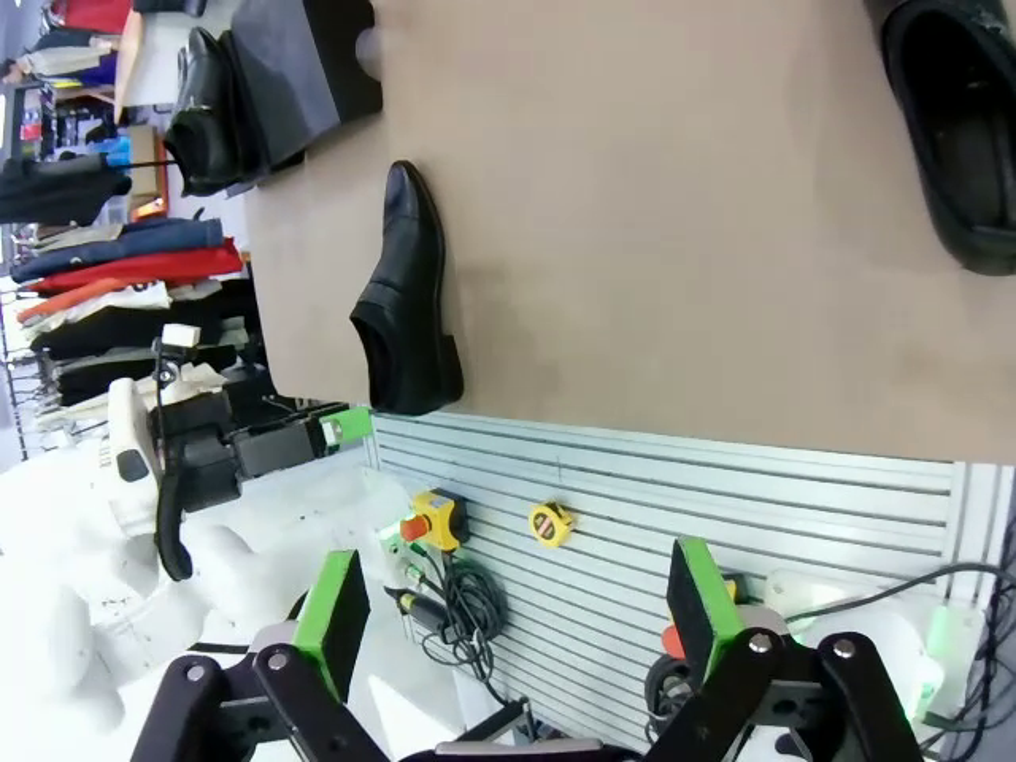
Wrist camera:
Operator: Is the yellow tape measure at pixel (551, 523) less than 2 cm wide from edge to edge?
A. No B. Yes
Robot: A
Operator: Tell me whether the yellow tape measure at pixel (551, 523) needs to go down or up in the image to reach the black shoe at pixel (415, 369).
A. down B. up
Robot: B
